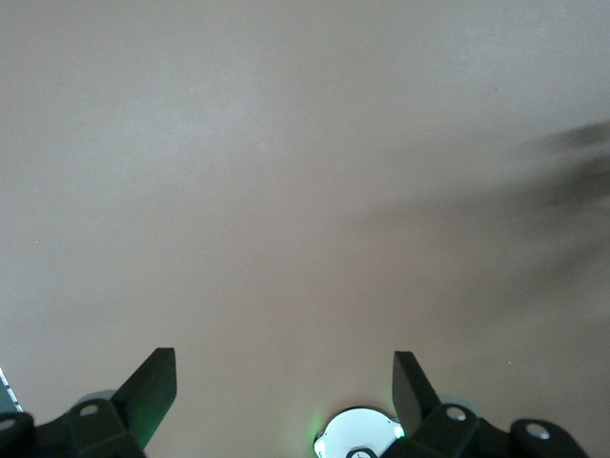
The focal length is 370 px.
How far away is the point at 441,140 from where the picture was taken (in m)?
0.577

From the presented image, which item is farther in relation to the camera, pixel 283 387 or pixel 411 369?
pixel 283 387

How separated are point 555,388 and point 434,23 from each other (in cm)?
67.5

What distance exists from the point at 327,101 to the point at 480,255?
0.360m

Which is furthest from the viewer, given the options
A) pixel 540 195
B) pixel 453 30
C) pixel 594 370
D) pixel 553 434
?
pixel 594 370

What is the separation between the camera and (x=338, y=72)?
555 mm

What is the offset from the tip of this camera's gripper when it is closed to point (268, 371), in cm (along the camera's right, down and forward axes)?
(-6.4, 19.8, 52.8)

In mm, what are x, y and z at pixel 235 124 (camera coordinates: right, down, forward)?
(-113, -170, 578)

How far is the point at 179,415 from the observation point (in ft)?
2.371

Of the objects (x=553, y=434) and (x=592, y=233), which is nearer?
(x=553, y=434)

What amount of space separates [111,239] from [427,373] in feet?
2.024

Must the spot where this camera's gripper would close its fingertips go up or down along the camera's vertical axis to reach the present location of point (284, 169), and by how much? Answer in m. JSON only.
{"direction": "up", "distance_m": 0.165}

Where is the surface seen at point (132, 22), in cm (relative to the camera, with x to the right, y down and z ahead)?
(-26.1, -31.3, 54.4)

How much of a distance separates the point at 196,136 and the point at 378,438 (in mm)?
616

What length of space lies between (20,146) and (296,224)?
46.7 centimetres

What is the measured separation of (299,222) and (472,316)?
34.8cm

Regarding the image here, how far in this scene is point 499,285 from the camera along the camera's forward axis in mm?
635

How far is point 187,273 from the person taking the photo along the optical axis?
0.645m

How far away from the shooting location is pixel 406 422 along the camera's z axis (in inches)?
5.11

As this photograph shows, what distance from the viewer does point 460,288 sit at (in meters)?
0.639

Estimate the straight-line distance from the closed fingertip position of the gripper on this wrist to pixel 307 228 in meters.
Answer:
0.460

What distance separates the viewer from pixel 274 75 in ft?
1.831

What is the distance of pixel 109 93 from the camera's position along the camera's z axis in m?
0.571

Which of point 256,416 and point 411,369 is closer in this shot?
point 411,369

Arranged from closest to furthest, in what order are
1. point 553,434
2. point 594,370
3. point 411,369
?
point 553,434
point 411,369
point 594,370

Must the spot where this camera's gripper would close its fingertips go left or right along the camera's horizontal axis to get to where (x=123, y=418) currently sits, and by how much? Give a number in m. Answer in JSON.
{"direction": "left", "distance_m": 0.047}

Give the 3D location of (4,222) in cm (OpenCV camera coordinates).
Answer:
(-52.2, -1.8, 62.9)
